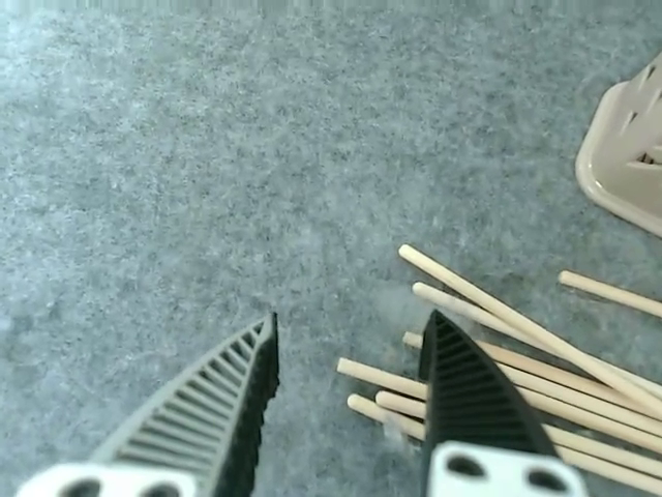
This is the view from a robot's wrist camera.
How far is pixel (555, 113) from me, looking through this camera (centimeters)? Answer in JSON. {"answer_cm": 19.5}
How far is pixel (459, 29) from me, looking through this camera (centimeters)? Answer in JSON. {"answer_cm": 19.5}
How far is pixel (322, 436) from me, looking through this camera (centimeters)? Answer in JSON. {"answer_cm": 17.5}
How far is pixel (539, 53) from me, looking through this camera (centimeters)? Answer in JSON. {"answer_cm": 19.7}
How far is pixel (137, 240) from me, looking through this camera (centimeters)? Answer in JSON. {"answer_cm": 17.6}
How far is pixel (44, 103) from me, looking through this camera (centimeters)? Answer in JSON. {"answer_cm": 18.0}
